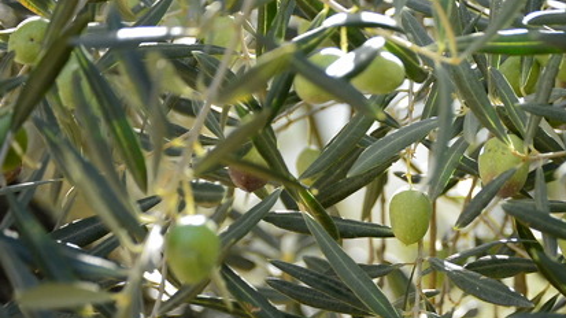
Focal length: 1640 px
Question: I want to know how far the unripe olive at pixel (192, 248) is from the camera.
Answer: The unripe olive at pixel (192, 248) has a depth from the camera of 0.49 m.

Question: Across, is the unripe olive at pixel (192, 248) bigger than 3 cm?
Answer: no

